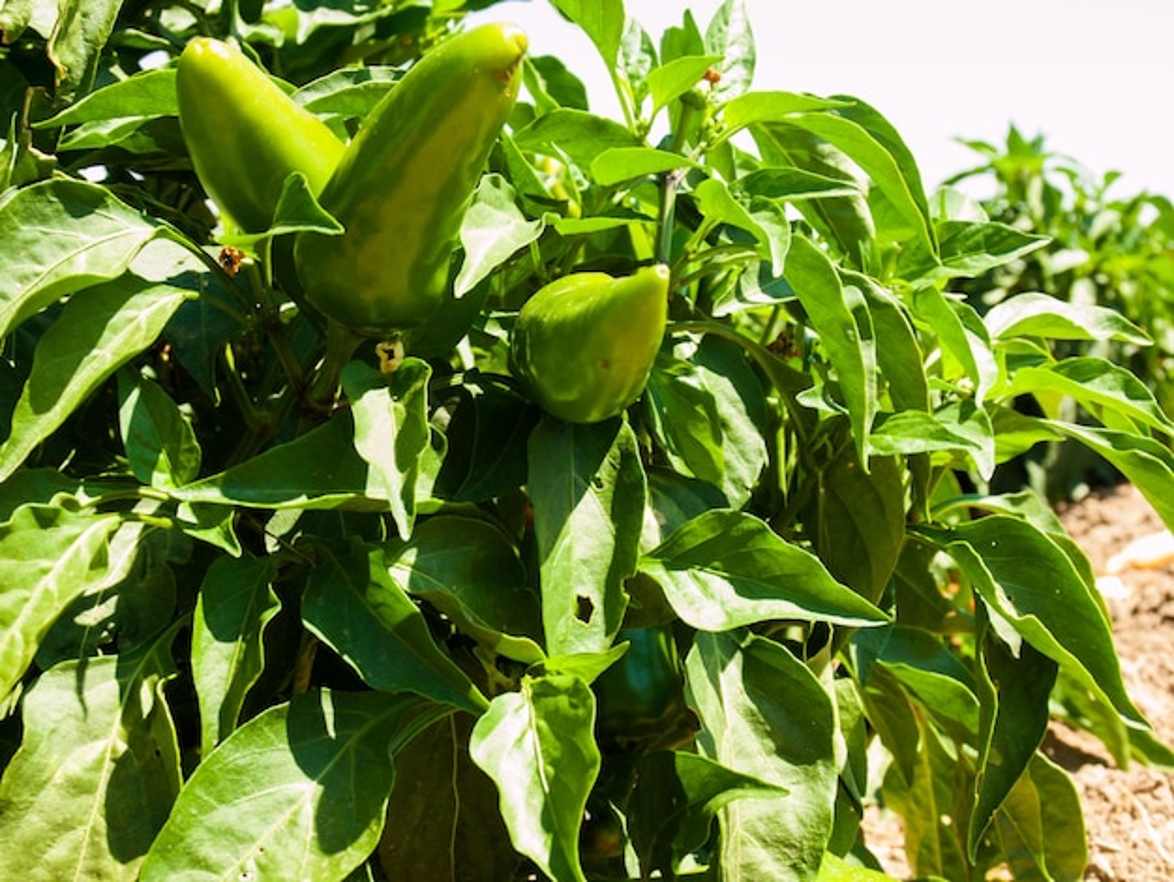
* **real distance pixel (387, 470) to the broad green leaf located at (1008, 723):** 26 cm
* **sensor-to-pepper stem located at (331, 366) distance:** 65 cm
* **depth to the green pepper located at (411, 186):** 60 cm
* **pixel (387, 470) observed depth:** 58 cm
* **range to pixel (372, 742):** 62 cm
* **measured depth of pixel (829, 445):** 72 cm
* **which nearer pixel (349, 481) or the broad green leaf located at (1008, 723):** pixel (349, 481)
